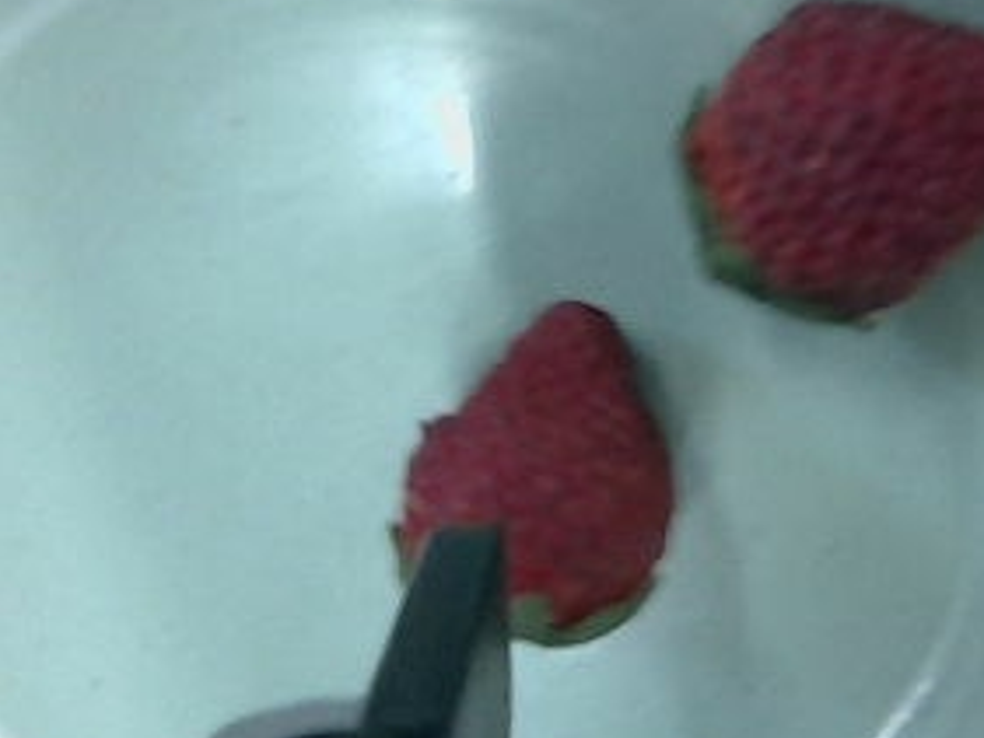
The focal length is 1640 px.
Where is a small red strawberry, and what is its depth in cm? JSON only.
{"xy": [551, 452], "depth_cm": 17.0}
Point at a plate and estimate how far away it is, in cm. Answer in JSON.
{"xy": [85, 117], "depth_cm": 18.2}
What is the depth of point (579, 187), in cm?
18.3
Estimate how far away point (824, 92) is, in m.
0.154
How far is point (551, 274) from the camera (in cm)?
18.7
